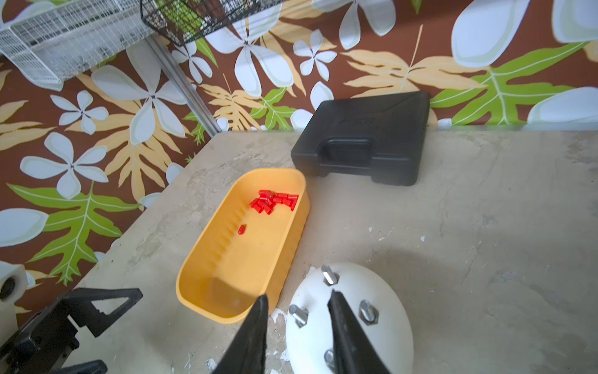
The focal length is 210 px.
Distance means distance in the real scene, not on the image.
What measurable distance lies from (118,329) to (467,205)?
2.026ft

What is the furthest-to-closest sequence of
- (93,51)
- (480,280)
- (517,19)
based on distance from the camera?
(93,51) > (517,19) > (480,280)

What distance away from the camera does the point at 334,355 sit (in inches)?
3.40

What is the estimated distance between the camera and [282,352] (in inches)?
10.62

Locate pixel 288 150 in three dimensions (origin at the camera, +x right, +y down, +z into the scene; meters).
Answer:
(-0.023, -0.087, 0.545)

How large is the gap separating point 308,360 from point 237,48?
1.976 feet

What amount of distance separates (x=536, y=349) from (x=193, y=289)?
0.41 metres

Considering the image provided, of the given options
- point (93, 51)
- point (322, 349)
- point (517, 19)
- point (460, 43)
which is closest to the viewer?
point (322, 349)

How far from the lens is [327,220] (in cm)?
36.9

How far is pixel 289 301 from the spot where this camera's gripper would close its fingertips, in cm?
23.6

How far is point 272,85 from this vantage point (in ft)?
1.86

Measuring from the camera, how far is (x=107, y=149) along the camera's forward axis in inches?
22.44

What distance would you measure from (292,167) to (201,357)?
0.35m

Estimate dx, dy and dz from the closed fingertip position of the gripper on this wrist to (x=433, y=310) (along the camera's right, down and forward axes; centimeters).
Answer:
(15.6, 8.3, 14.8)

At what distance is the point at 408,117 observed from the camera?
36.7 centimetres

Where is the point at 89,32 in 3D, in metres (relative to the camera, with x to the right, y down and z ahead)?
(-0.398, -0.273, 0.400)

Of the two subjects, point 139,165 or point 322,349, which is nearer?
point 322,349

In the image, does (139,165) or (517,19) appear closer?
(517,19)

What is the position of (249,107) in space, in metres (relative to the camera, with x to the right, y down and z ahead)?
(-0.152, -0.234, 0.663)

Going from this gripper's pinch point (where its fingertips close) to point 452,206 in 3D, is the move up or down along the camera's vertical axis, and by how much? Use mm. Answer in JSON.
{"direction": "up", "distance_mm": 23}

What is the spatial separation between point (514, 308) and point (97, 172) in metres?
0.85

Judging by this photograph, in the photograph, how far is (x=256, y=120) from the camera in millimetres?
691

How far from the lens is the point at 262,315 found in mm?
79

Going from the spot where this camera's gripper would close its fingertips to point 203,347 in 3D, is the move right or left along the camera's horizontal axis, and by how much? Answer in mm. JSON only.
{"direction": "left", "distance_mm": 141}

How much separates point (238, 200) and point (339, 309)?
374 millimetres

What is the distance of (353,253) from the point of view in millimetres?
316
